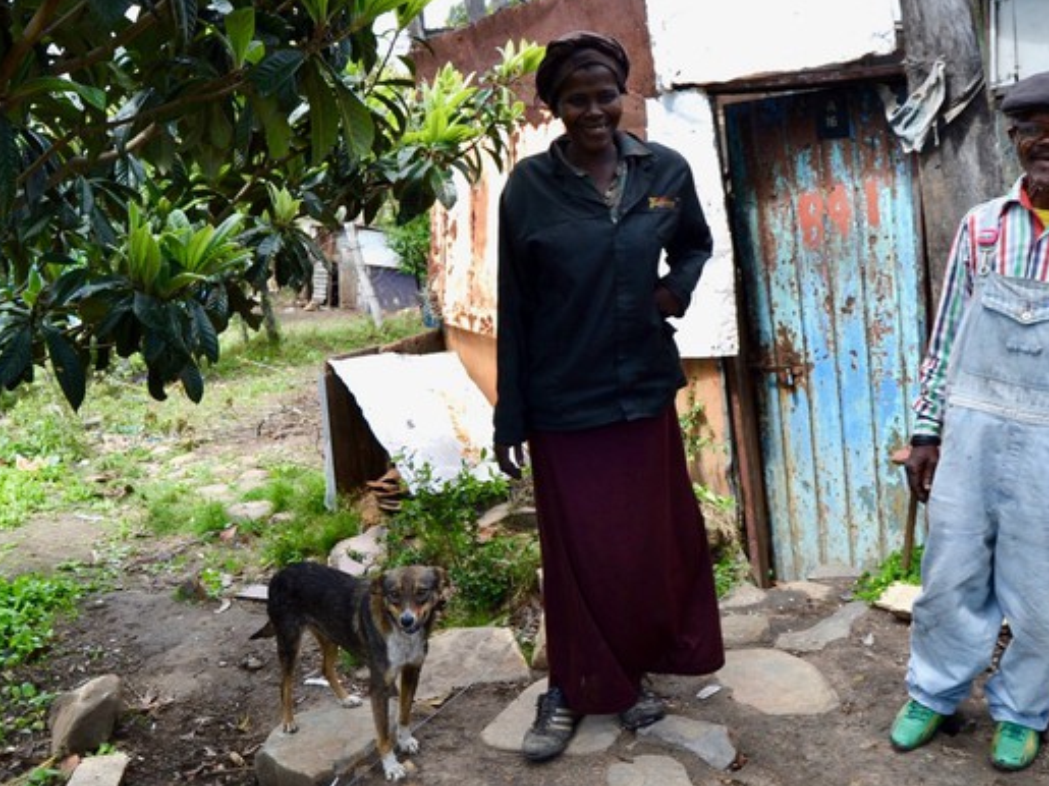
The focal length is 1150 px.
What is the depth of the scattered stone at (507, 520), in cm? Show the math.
Opposite edges: (477, 523), (537, 515)
Physical span across the view ~ 33.8 cm
Apparent span = sqrt((537 - 477)**2 + (523 - 515)**2) = 61 px
Distance = focal length * physical span / apparent span = 1150 * 33.8 / 61 = 637.2 cm
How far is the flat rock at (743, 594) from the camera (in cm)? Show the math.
Opposite edges: (720, 599), (767, 594)
Physical span across the view ~ 22.0 cm
Apparent span = sqrt((767 - 720)**2 + (599 - 594)**2) = 47 px
Distance = focal length * physical span / apparent span = 1150 * 22.0 / 47 = 538.3 cm
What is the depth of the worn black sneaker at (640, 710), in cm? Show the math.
Opposite edges: (659, 696), (628, 730)
Physical span across the view ~ 15.4 cm
Apparent span = sqrt((659 - 628)**2 + (730 - 696)**2) = 46 px
Distance = focal length * physical span / apparent span = 1150 * 15.4 / 46 = 385.0 cm
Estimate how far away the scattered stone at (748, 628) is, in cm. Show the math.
Opposite edges: (721, 630), (770, 630)
Physical span across the view ~ 20.7 cm
Apparent span = 770 - 721 = 49 px
Distance = focal length * physical span / apparent span = 1150 * 20.7 / 49 = 485.8 cm
